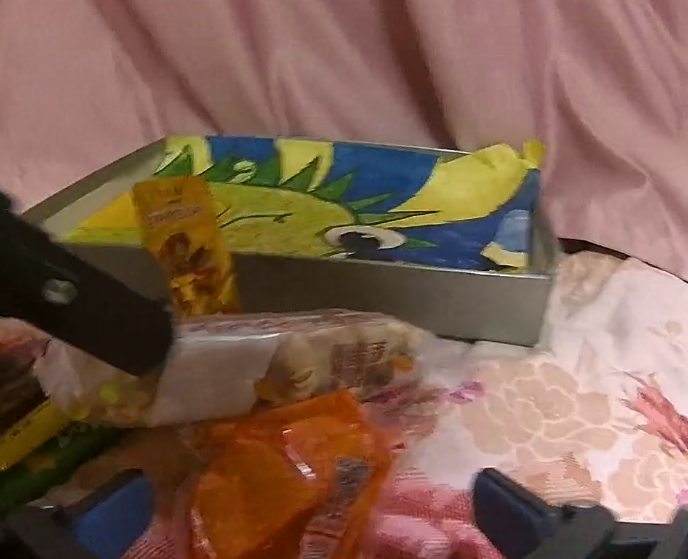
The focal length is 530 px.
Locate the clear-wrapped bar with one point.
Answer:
(308, 362)

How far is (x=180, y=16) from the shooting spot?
0.441 meters

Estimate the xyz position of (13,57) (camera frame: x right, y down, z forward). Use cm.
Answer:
(-37.6, -27.5, 49.7)

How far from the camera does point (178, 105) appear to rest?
1.726 feet

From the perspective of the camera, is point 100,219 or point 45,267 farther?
point 100,219

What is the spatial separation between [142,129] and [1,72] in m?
0.200

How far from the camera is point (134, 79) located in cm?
54.4

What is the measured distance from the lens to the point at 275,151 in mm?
492

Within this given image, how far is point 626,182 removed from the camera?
14.84 inches

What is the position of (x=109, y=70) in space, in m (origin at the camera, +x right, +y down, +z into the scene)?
(-0.263, -0.250, 0.540)

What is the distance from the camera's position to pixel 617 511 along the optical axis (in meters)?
0.156

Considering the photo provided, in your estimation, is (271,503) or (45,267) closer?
(45,267)

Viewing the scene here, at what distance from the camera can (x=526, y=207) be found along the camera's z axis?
1.153ft

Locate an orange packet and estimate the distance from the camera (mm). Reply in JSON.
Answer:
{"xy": [279, 510], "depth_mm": 125}

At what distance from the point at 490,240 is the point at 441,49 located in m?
0.192

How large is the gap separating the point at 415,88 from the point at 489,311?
1.081 feet

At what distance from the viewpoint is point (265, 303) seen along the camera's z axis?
0.272 m

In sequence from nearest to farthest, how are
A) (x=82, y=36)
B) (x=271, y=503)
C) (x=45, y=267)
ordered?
(x=45, y=267), (x=271, y=503), (x=82, y=36)

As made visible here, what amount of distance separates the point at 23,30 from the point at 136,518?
61.5cm

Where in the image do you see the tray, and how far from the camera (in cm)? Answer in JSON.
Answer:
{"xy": [379, 297], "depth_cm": 25.4}

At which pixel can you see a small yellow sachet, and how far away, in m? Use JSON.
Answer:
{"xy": [185, 249], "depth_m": 0.214}
